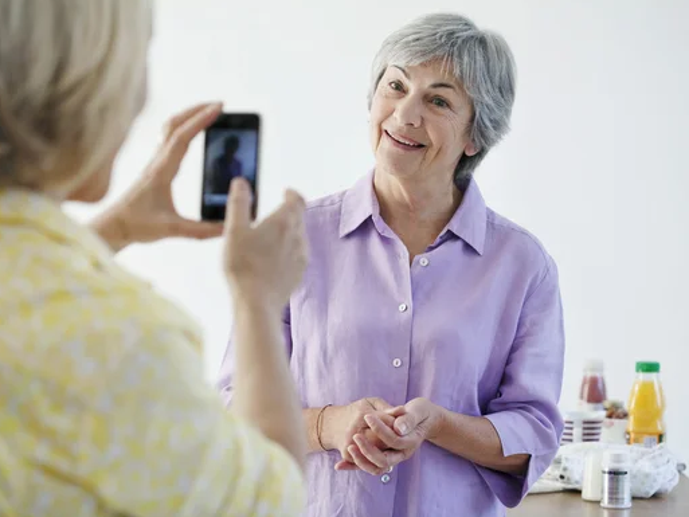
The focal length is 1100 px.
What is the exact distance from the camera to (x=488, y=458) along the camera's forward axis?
5.81 feet

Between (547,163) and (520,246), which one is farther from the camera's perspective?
(547,163)

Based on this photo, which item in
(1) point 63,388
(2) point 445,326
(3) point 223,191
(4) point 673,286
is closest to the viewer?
(1) point 63,388

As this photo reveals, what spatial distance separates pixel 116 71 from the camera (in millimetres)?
801

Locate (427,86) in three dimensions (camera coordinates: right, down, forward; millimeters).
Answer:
(145, -299, 1913)

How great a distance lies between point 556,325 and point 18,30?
51.6 inches

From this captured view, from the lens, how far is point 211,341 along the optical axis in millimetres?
4027

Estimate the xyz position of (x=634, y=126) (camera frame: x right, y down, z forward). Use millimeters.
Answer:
(1042, -473, 3948)

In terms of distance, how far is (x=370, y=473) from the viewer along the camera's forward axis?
5.73 ft

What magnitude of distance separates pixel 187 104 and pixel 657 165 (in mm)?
1710

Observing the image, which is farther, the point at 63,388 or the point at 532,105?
the point at 532,105

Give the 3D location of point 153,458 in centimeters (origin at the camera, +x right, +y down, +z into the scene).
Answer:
(-13, 14, 76)

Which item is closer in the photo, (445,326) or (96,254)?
(96,254)

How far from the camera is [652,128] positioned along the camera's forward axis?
394cm

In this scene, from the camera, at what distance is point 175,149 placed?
1229mm

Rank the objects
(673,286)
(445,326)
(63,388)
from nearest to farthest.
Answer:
(63,388) → (445,326) → (673,286)

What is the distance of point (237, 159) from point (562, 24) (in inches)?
119

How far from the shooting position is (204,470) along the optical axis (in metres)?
0.78

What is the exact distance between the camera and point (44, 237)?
2.66ft

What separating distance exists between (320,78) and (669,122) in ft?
4.14

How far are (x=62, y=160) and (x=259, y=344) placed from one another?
237 mm

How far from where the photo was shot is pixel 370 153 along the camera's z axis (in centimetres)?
400

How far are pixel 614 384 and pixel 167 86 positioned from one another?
6.35ft
